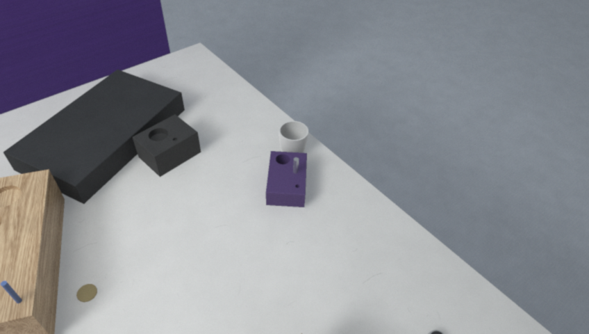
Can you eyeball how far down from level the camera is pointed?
46°.
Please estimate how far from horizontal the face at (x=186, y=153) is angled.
90°.
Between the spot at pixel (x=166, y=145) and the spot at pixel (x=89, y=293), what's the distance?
22.9 centimeters.
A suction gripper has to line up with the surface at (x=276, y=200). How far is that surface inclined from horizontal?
90°.
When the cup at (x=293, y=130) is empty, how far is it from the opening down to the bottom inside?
3.8 centimeters.
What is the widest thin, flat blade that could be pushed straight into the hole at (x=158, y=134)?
2.9 centimeters.
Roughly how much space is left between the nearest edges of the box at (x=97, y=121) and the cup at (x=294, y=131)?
18.9 centimeters.
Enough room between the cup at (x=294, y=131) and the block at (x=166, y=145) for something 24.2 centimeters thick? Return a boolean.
False
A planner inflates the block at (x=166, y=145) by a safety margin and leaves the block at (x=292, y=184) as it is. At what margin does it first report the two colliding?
11.4 centimeters.
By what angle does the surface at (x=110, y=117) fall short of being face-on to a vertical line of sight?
0°.
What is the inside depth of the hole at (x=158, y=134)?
1.1 centimeters.
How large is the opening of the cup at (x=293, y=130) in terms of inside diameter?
4.2 centimeters.
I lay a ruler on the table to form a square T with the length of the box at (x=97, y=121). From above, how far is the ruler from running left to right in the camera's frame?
24°.
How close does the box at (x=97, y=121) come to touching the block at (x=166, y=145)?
0.5 centimeters.
